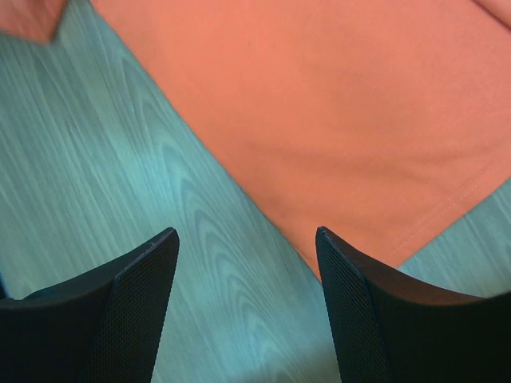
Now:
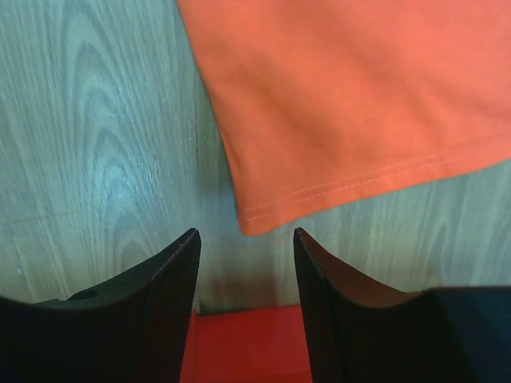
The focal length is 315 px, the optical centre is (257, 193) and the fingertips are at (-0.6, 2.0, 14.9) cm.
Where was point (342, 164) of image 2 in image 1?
[383, 235]
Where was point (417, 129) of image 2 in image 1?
[422, 189]
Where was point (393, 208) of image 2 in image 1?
[448, 250]
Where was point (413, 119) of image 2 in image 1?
[414, 184]
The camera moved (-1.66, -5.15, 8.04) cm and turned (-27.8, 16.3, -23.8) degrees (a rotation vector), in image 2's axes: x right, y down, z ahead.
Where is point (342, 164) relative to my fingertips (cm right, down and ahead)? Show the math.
In image 1: (383, 235)
Lens distortion: small
Without the rotation = (383, 235) rotated by (27.8, -16.3, 23.8) degrees = (295, 112)
Parallax in y = 112 - 164 = -52 px
Pixels from centre = 112 - 193 = -81 px
Depth = (focal length * move down - pixels from centre * move ahead) / parallax = (315 * (-5.15) - (-81) * 8.04) / (-52) = (-1622.25 - (-651.24)) / (-52) = -971.01 / (-52) = 18.7 cm
Right of the camera = (x - centre x) * depth / focal length = (342 - 257) * 18.7 / 315 = 5.0 cm
Down from the camera = (y - centre y) * depth / focal length = (164 - 193) * 18.7 / 315 = -1.7 cm
Offset = (right, down, depth) - fingertips = (5.0, -1.7, 18.7) - (-0.6, 2.0, 14.9) = (5.6, -3.7, 3.8) cm
If I closed now, would that point be between the fingertips? no
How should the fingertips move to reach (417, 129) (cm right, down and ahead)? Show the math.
In image 1: (422, 189)
Lens distortion: small
Without the rotation = (422, 189) rotated by (27.8, -16.3, 23.8) degrees = (349, 87)
Parallax in x = 349 - 417 = -68 px
Pixels from centre = 349 - 257 = 92 px
Depth = (focal length * move right - pixels from centre * move ahead) / parallax = (315 * (-1.66) - 92 * 8.04) / (-68) = (-522.9 - 739.68) / (-68) = -1262.58 / (-68) = 18.6 cm
Right of the camera = (x - centre x) * depth / focal length = (417 - 257) * 18.6 / 315 = 9.4 cm
Down from the camera = (y - centre y) * depth / focal length = (129 - 193) * 18.6 / 315 = -3.8 cm
Offset = (right, down, depth) - fingertips = (9.4, -3.8, 18.6) - (-0.6, 2.0, 14.9) = (10.0, -5.8, 3.7) cm
If I closed now, would that point be between the fingertips? no
